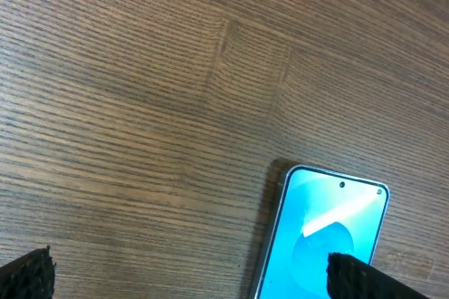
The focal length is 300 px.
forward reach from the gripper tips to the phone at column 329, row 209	6.1 cm
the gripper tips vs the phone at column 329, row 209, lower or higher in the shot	Lower
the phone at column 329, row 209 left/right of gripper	Right
